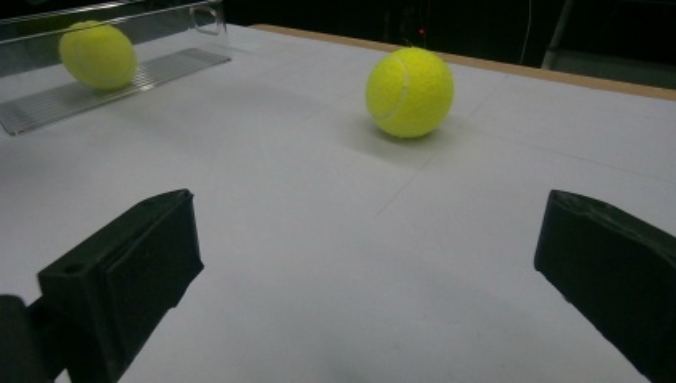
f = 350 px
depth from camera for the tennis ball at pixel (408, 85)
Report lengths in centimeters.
23.5 centimeters
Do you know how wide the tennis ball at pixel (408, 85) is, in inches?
2.5 inches
